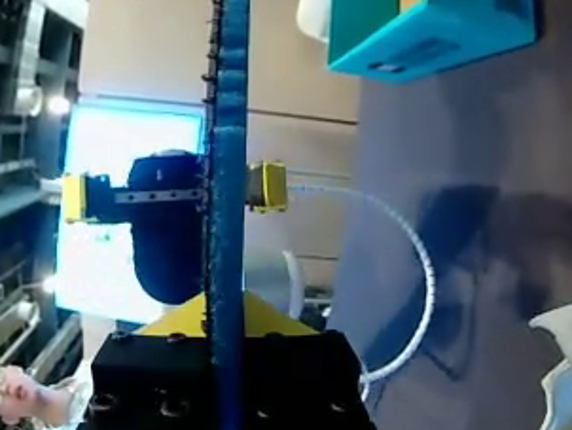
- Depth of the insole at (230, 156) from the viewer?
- It's about 7.8 centimetres away.
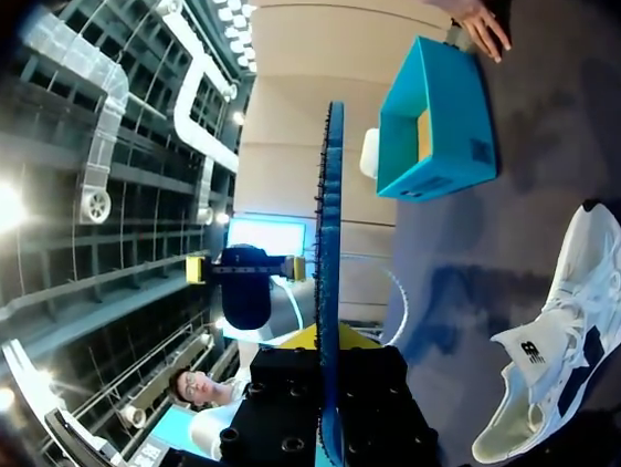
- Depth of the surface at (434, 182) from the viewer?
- It's about 41.7 centimetres away.
